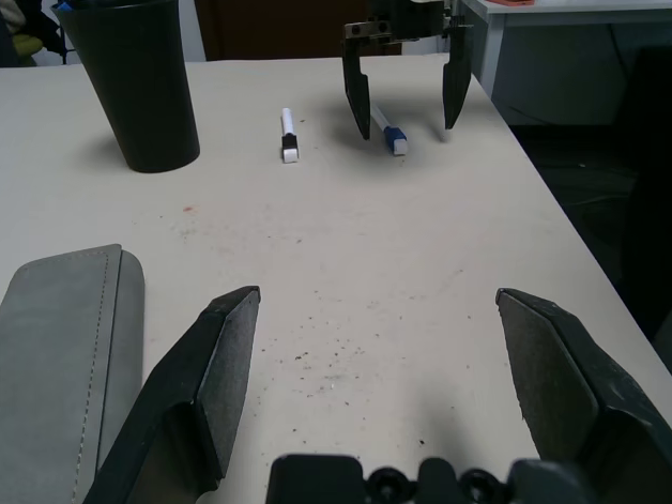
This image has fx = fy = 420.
Q1. Depth ordering question: pixel (109,249) in front of pixel (105,454) relative to the camera? True or false?
A1. False

Q2. how far away is pixel (475,369) from the camera in this shot
Give it in inches.
A2. ~6.8 inches

Q3. camera to pixel (417,459) distance pls
Give it in inches.
A3. ~5.7 inches

